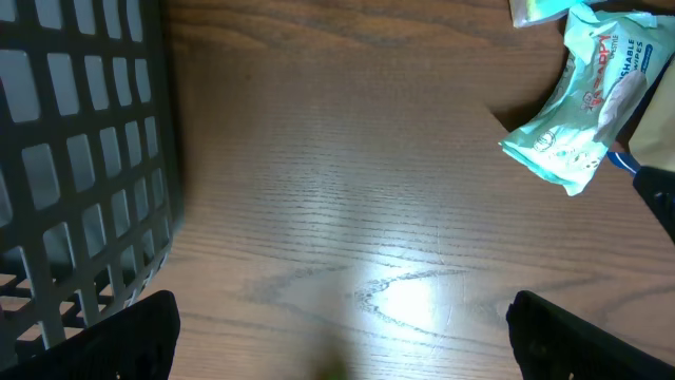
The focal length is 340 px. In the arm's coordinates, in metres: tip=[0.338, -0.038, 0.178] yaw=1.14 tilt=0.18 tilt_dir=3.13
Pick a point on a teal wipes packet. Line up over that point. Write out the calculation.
Teal wipes packet: at (619, 43)
Spot straight below the gripper: (356, 164)
Gap right in the picture ~ 0.152 m
Gap up in the picture ~ 0.086 m
Picture right, in the arm's axes = (cos(yaw), sin(yaw)) = (cos(1.14), sin(1.14)) = (0.418, 0.909)
Picture up, in the arm's axes = (-sin(yaw), cos(yaw)) = (-0.909, 0.418)
Move = gap right * picture right + gap up * picture up = 0.152 * (0.418, 0.909) + 0.086 * (-0.909, 0.418) = (-0.015, 0.174) m
Goal = tip + move = (0.338, -0.038) + (-0.015, 0.174) = (0.323, 0.136) m
Length of the move = sqrt((-0.015)**2 + 0.174**2) = 0.175 m
Lined up already (within 0.02 m)? 0.175 >= 0.02, so no
